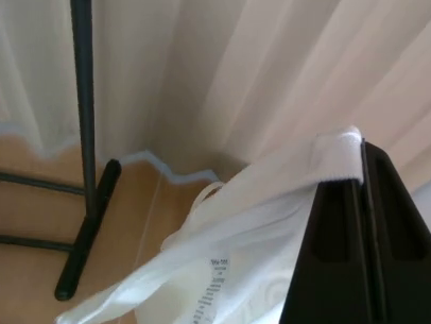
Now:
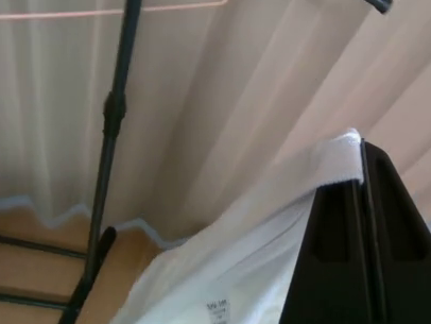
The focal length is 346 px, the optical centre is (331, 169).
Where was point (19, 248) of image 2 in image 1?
[9, 183]
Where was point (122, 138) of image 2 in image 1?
[111, 35]
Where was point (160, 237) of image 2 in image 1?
[171, 171]
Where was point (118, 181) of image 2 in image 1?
[114, 99]
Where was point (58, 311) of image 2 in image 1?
[64, 253]
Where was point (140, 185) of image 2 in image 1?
[142, 106]
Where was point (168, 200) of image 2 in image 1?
[177, 124]
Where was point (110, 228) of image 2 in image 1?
[114, 162]
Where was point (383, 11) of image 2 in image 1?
out of view
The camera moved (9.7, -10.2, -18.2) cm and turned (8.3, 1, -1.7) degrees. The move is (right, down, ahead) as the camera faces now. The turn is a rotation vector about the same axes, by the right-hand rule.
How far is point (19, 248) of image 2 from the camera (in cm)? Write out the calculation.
In image 1: (9, 183)
Lens distortion: too large to triangulate
Depth by eye ≈ 105.3 cm
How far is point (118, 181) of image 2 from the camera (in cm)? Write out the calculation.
In image 1: (114, 99)
Lens distortion: small
Without the rotation = (114, 99) rotated by (-8.3, -1, 1.7) degrees = (111, 143)
Parallax in y = 143 - 181 = -38 px
Pixels from centre = 143 - 169 = -26 px
Depth = (focal length * move down - pixels from centre * move ahead) / parallax = (346 * (-10.2) - (-26) * (-18.2)) / (-38) = (-3529.2 - 473.2) / (-38) = -4002.4 / (-38) = 105.3 cm
